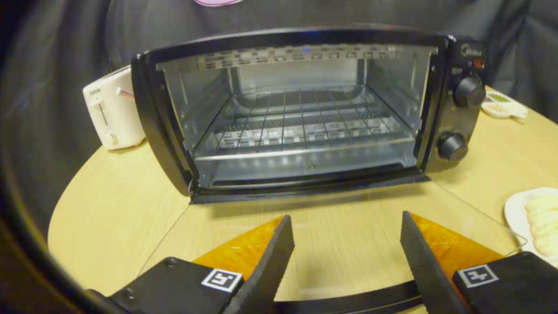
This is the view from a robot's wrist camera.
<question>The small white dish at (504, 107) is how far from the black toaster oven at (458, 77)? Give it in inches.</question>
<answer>15.9in.</answer>
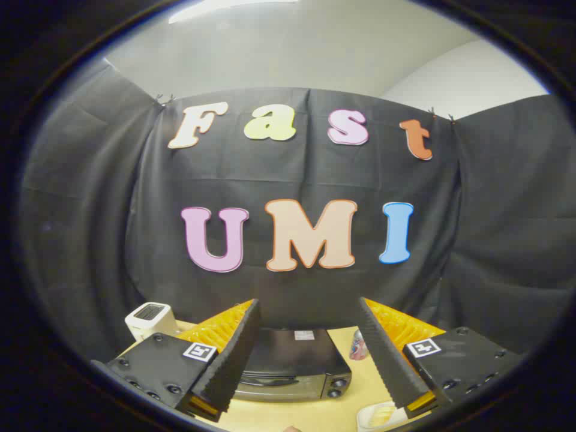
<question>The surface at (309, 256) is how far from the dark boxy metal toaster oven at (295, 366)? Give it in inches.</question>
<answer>18.9in.</answer>
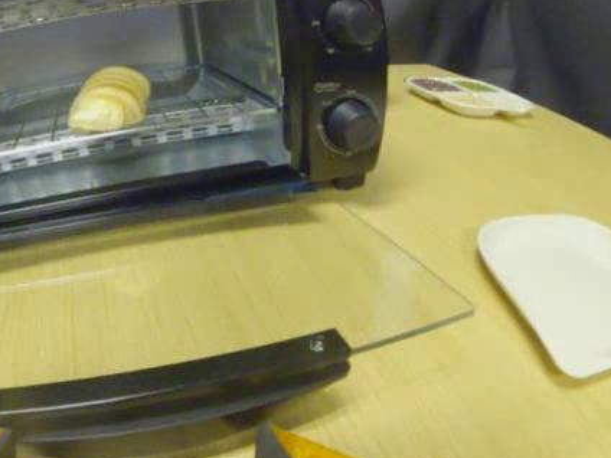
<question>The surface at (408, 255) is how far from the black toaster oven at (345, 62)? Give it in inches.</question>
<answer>5.4in.</answer>
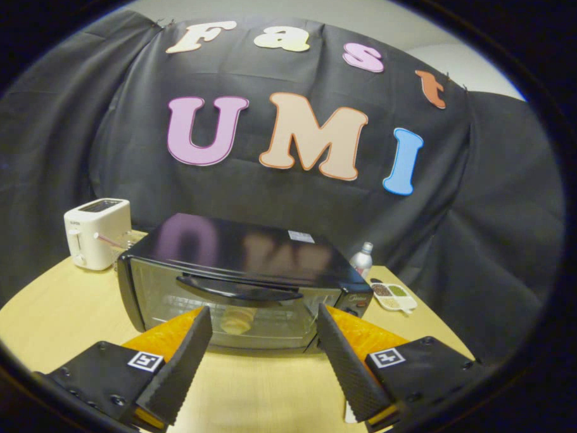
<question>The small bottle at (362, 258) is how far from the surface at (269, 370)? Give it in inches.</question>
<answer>15.1in.</answer>
